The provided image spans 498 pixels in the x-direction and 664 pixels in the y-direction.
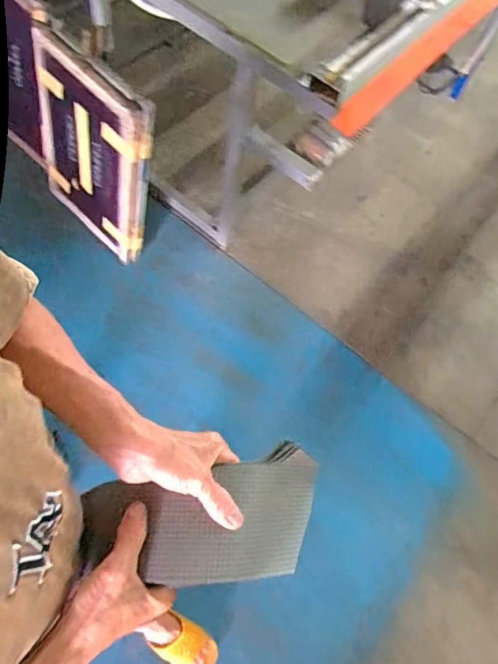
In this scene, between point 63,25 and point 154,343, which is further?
point 154,343

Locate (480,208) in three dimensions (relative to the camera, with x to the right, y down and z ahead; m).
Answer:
(0.857, -0.457, 1.785)

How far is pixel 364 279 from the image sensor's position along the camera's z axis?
5.338ft

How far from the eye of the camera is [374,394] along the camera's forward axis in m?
1.472

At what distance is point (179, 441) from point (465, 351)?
4.267ft

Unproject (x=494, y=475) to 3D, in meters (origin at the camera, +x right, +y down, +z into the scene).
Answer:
(0.696, 0.406, 1.368)

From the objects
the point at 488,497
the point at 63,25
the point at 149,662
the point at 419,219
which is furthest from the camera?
the point at 419,219

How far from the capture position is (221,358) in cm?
152.7

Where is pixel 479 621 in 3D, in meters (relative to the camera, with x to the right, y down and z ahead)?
(0.573, 0.719, 1.202)

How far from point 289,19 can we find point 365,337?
0.895 metres

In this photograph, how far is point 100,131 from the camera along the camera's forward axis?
1230mm

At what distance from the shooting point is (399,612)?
1210 millimetres

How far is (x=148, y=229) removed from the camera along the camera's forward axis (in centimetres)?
164.3

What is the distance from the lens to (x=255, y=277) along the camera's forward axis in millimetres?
1605

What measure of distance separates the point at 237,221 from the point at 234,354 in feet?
1.485

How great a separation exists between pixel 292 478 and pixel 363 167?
1545 millimetres

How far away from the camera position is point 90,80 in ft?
3.822

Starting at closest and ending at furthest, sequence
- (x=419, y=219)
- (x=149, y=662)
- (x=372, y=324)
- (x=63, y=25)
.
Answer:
(x=149, y=662) → (x=63, y=25) → (x=372, y=324) → (x=419, y=219)

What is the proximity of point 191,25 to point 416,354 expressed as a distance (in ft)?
3.559

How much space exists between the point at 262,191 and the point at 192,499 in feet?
4.545

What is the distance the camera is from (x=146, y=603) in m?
0.420

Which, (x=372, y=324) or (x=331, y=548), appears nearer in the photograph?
(x=331, y=548)

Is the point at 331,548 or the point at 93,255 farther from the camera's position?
the point at 93,255
